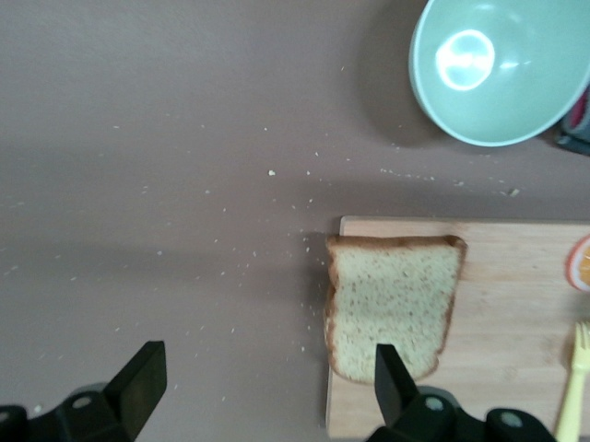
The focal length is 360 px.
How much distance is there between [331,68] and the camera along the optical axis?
27.4cm

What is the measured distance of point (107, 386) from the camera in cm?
11.6

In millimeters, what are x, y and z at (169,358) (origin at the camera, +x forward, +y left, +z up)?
(346, 125, -133)

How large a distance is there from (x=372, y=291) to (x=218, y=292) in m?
0.138

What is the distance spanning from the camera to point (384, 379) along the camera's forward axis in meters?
0.130

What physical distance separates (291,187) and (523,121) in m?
0.177

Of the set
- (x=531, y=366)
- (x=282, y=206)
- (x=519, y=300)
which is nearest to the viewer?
(x=282, y=206)

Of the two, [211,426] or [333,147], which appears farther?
[211,426]

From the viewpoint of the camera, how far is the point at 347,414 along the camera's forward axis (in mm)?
360

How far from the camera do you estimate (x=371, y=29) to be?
26.7 centimetres

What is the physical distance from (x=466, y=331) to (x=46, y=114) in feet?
1.334

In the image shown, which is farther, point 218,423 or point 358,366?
point 218,423

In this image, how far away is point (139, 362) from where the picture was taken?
12.9 centimetres

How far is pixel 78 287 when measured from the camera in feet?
1.051

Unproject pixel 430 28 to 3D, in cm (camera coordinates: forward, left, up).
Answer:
(24.3, -9.2, 13.4)

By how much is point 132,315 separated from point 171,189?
0.423 ft

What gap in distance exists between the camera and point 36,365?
343 mm

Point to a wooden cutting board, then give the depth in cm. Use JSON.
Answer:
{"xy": [517, 276], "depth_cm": 31.8}
